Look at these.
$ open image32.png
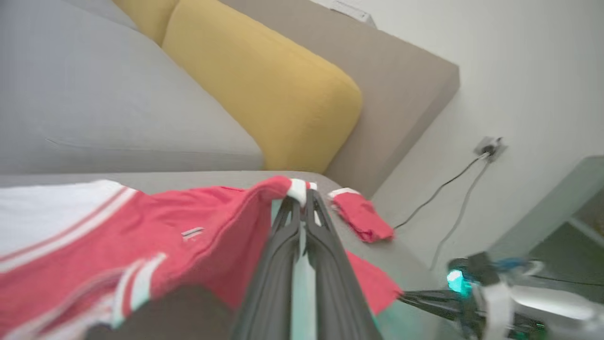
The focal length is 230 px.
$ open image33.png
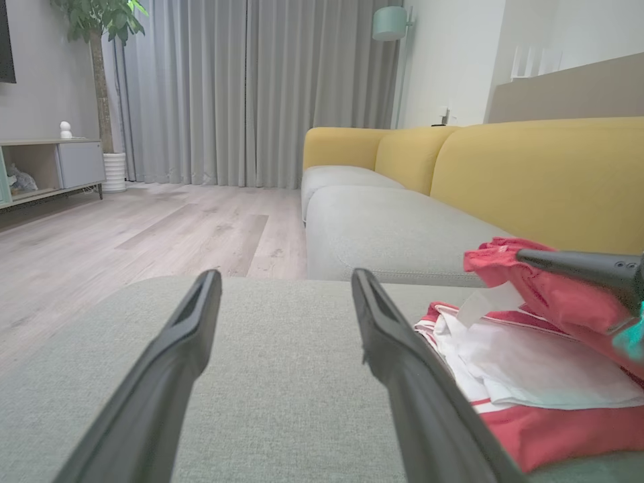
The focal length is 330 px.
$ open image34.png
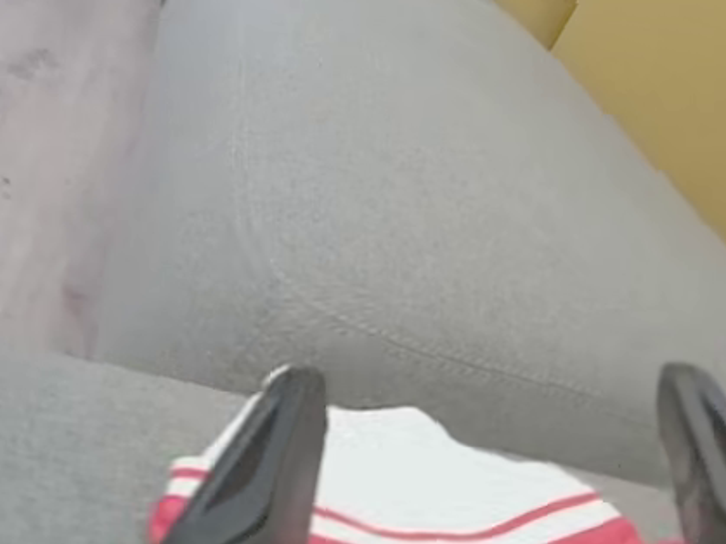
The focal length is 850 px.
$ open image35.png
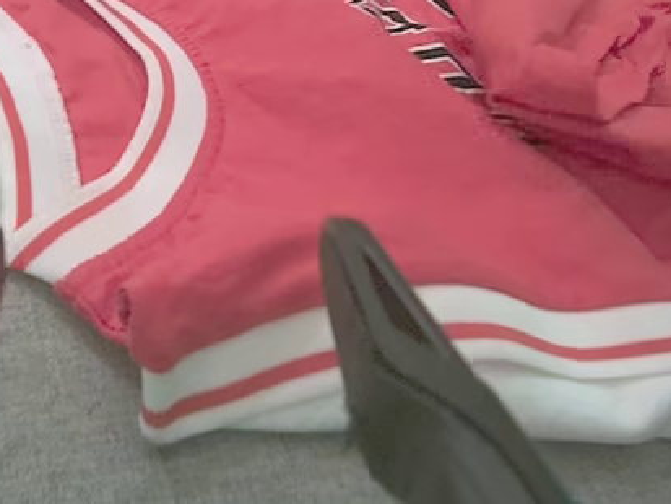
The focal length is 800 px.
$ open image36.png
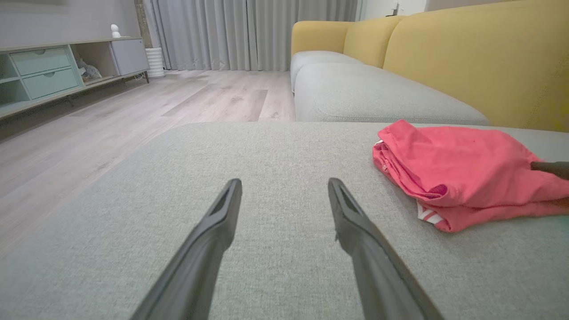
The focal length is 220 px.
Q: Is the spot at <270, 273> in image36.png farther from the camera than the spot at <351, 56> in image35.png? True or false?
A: false
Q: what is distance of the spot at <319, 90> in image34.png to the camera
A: about 25.8 inches
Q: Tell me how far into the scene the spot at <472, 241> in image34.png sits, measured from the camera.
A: about 20.7 inches
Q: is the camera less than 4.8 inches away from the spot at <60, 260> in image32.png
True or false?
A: false
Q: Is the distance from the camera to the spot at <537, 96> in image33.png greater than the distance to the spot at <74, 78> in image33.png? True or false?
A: false
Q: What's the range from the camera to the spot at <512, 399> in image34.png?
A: about 18.2 inches
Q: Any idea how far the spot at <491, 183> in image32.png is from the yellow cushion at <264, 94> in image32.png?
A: about 36.5 inches
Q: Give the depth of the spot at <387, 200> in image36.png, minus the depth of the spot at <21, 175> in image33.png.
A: -66.5 inches
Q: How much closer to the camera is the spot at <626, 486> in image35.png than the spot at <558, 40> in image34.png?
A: 50.3 inches
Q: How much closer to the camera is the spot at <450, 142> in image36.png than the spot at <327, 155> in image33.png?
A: 101.2 inches
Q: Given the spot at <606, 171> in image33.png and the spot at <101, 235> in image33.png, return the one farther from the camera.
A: the spot at <101, 235> in image33.png
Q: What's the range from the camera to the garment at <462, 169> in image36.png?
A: about 8.9 inches
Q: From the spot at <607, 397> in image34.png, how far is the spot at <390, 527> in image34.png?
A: about 10.7 inches
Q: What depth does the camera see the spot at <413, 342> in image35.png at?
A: about 3.5 inches
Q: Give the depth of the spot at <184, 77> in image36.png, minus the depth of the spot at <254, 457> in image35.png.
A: 107.0 inches
